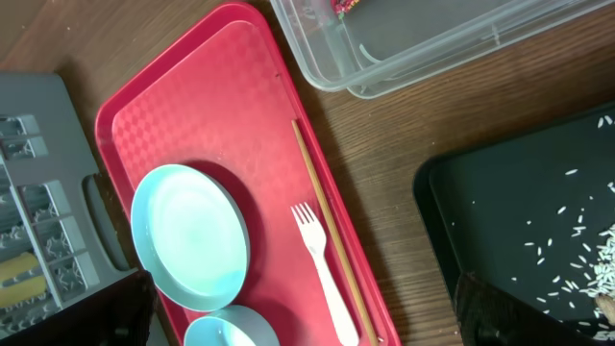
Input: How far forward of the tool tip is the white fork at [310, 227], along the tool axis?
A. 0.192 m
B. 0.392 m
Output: A
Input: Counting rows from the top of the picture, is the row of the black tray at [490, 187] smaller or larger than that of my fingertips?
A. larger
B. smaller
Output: B
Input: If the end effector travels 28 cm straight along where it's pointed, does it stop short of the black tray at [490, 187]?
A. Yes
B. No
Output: B
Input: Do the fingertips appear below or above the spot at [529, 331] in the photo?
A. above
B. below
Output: A
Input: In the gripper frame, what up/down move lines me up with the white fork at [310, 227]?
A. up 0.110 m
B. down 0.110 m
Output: B
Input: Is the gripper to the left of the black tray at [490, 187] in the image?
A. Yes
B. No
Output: A
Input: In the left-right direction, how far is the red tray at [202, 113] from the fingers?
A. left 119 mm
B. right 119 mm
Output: A
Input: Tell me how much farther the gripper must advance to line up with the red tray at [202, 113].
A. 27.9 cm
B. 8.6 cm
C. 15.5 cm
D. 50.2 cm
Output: A
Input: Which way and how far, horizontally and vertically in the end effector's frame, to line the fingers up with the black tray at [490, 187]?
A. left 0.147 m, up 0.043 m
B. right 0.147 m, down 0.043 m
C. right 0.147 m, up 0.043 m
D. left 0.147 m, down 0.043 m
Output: B
